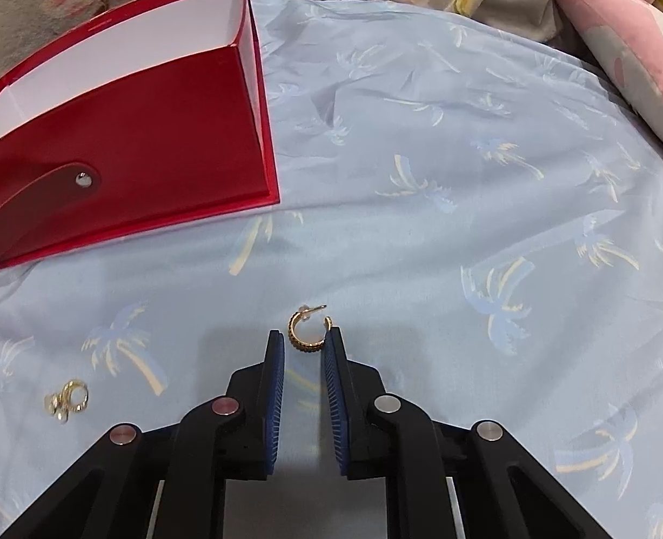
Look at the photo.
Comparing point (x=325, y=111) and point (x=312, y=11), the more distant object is point (x=312, y=11).
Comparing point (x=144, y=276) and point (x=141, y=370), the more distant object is point (x=144, y=276).
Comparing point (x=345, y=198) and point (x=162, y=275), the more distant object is point (x=345, y=198).
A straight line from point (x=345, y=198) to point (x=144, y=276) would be 4.5 inches long.
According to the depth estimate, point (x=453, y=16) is 12.9 inches from the camera.
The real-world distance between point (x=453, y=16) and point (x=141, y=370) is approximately 19.4 inches.
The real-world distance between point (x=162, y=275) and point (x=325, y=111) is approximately 6.6 inches.
